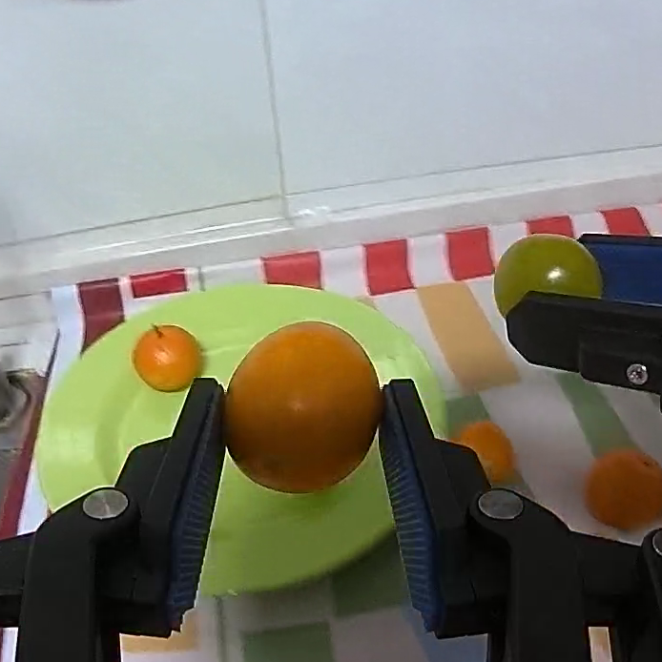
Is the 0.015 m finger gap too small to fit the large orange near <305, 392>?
Yep.
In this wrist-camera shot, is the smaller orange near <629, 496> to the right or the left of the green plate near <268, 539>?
right
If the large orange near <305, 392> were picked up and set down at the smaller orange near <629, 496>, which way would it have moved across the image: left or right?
right
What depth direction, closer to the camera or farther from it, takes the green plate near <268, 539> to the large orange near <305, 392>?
closer
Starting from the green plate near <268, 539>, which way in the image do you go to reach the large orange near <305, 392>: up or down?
up
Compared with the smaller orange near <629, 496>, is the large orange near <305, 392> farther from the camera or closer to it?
closer
